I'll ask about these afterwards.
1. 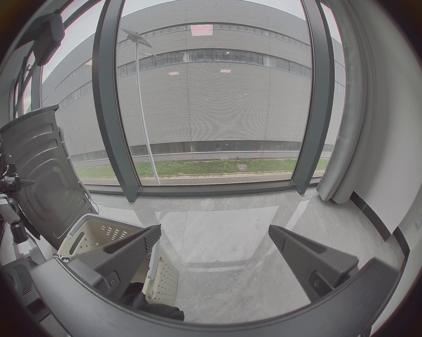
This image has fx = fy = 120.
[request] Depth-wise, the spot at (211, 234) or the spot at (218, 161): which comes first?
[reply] spot at (211, 234)
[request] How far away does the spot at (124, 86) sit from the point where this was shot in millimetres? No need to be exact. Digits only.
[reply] 571
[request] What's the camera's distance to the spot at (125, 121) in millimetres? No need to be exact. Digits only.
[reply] 692
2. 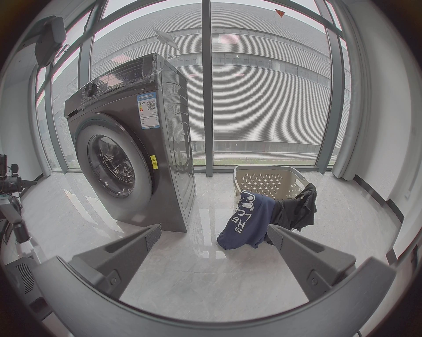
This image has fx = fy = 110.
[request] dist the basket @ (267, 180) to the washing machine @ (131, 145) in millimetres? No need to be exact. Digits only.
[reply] 702
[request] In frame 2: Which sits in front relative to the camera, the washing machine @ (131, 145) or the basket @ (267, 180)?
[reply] washing machine
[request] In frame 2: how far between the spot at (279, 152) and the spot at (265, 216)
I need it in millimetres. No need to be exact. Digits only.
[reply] 1060
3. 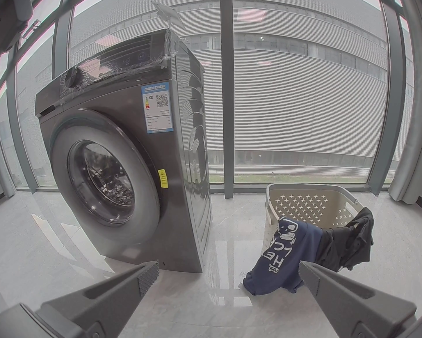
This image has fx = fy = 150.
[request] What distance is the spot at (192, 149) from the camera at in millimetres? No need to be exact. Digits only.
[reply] 474
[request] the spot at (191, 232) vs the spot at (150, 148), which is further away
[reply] spot at (191, 232)
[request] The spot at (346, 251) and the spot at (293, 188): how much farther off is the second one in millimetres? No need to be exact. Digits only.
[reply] 251
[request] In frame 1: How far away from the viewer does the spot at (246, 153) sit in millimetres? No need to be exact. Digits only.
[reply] 852
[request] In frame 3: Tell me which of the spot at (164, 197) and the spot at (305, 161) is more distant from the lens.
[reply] spot at (305, 161)
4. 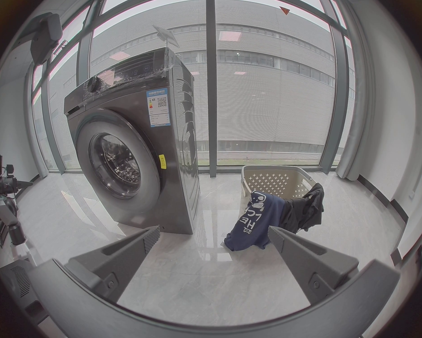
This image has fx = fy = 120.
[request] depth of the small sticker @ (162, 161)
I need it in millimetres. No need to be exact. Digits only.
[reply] 387
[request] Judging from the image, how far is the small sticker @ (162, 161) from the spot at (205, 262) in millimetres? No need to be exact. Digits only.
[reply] 526
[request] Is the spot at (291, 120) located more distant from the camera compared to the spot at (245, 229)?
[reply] Yes
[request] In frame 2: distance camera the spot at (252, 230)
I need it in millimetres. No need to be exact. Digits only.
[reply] 444
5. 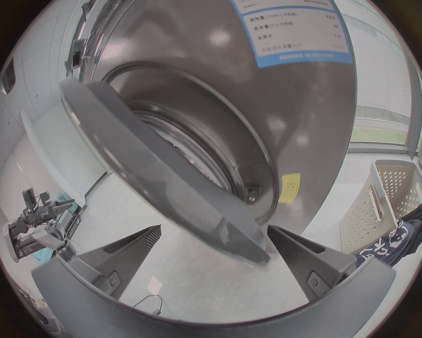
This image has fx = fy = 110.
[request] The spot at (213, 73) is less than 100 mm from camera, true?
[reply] Yes
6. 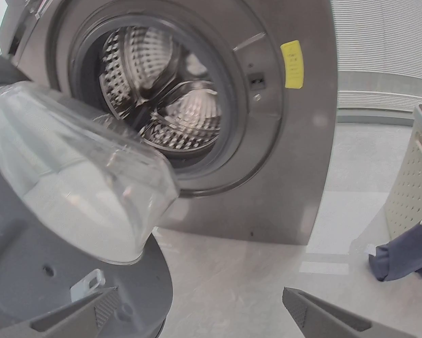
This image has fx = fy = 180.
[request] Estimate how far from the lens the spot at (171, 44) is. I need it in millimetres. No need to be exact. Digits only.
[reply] 460
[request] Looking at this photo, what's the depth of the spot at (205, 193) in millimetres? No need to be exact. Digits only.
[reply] 408
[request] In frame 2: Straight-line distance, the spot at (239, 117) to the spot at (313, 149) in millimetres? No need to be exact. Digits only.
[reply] 1084
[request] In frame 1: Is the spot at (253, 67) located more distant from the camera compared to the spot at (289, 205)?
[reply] No
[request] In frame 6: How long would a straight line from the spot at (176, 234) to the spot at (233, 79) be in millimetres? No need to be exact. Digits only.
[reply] 582
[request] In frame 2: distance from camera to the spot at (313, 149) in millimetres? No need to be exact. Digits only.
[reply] 1165
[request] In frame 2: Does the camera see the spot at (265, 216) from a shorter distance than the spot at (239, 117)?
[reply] Yes
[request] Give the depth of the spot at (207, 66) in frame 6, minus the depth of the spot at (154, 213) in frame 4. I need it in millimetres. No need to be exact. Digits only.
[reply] -315
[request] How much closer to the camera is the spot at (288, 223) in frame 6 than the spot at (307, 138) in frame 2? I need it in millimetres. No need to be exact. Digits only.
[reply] 704
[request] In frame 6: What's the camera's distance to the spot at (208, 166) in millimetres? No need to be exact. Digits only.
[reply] 342
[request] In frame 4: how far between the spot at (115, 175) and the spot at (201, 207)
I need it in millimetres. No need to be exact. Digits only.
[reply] 587
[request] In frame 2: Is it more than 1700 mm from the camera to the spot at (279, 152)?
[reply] No
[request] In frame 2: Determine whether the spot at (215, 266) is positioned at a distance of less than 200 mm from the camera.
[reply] No
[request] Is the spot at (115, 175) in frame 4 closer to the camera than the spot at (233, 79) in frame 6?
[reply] No
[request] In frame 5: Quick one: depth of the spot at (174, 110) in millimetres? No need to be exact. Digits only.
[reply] 112
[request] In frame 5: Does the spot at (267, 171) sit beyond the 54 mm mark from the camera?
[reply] Yes
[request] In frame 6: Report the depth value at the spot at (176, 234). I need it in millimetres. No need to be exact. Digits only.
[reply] 641
